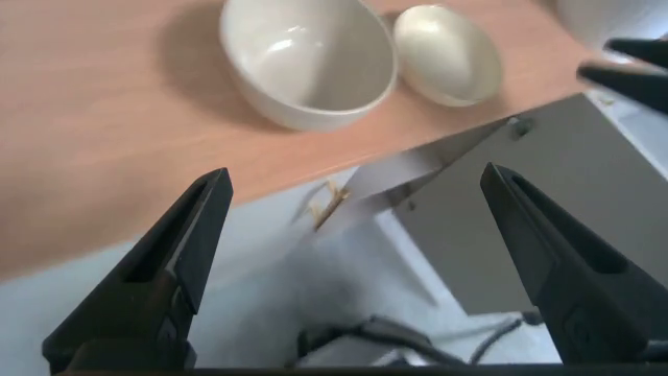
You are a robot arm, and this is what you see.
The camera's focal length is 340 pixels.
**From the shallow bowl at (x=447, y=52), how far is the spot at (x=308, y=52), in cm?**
18.0 centimetres

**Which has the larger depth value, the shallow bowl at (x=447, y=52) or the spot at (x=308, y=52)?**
the shallow bowl

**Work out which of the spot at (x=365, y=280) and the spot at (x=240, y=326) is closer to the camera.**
the spot at (x=240, y=326)

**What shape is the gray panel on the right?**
Flat and rectangular.

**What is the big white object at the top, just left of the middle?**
It is a white bowl.

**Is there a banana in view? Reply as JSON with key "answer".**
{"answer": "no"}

